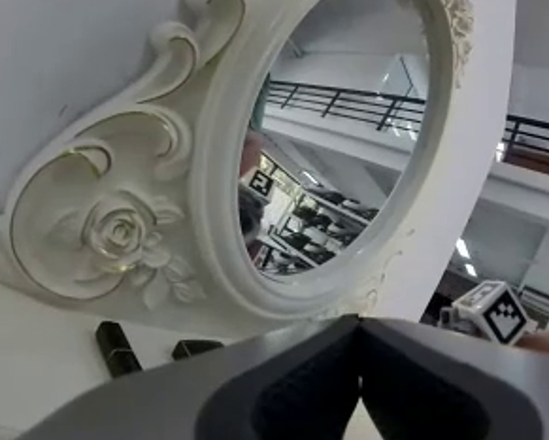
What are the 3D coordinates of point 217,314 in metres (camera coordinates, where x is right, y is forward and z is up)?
(-0.075, 0.376, -0.122)

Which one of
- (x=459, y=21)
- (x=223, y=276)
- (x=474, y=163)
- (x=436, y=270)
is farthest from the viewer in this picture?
(x=436, y=270)

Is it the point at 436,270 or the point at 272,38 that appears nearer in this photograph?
the point at 272,38

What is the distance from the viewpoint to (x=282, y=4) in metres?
0.24

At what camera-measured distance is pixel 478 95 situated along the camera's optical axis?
664 mm

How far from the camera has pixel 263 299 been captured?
1.298ft

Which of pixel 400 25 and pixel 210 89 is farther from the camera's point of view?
pixel 400 25

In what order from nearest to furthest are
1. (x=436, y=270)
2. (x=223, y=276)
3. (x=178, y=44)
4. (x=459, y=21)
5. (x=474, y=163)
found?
(x=178, y=44) < (x=223, y=276) < (x=459, y=21) < (x=474, y=163) < (x=436, y=270)

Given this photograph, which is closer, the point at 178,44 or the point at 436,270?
the point at 178,44

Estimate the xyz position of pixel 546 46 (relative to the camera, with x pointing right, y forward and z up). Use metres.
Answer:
(4.262, 2.697, 2.762)

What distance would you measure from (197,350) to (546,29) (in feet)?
18.62

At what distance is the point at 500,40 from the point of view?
27.82 inches

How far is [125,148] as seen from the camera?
23.6 cm

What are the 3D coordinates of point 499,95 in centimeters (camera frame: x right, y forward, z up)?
(92.5, 87.5, 51.4)

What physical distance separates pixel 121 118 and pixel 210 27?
0.357 ft

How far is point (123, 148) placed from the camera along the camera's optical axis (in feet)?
0.77

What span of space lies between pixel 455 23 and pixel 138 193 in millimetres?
626

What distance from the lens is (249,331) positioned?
42.7 centimetres

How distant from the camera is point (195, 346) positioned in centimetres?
30.9

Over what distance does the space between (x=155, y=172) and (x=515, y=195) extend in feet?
11.92

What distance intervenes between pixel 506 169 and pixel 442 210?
2.91 meters

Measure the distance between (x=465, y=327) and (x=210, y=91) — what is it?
383 mm

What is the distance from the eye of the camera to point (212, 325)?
37.8 cm
